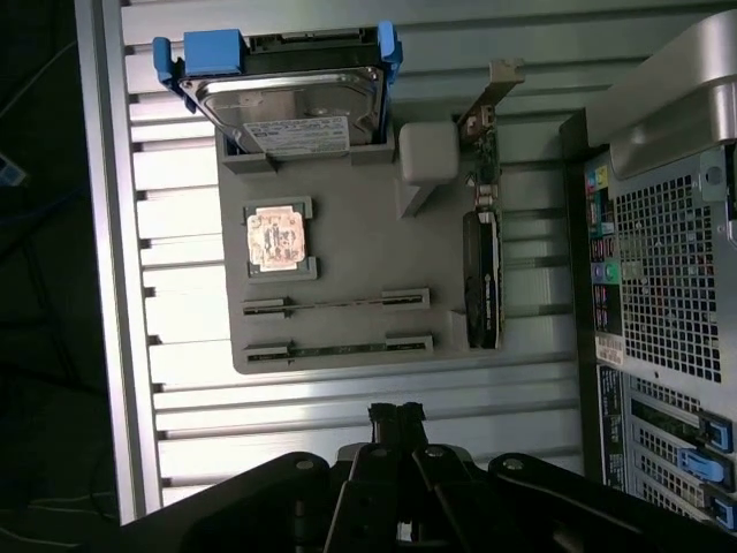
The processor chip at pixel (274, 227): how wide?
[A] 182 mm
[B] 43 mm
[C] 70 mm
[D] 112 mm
B
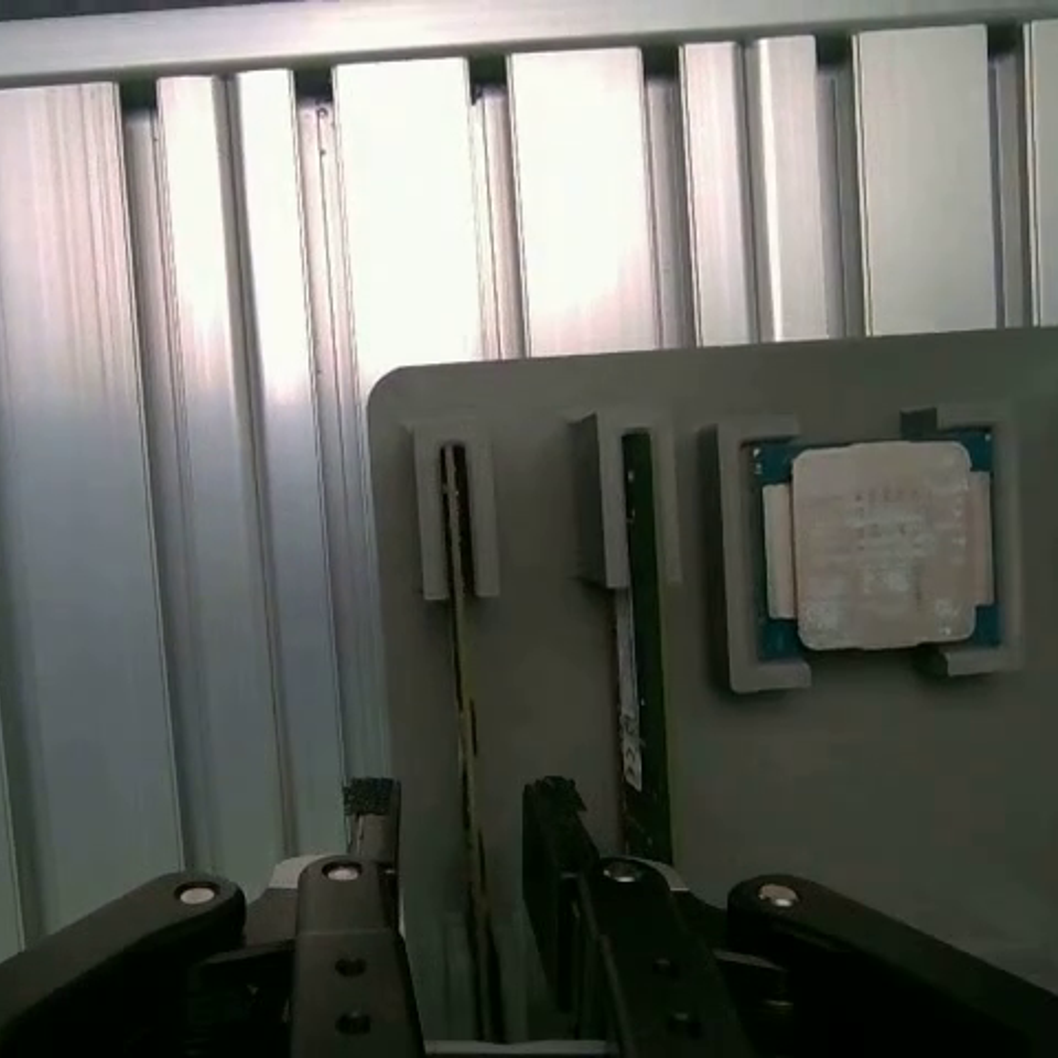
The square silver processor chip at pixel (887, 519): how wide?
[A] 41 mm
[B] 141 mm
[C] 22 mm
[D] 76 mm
A
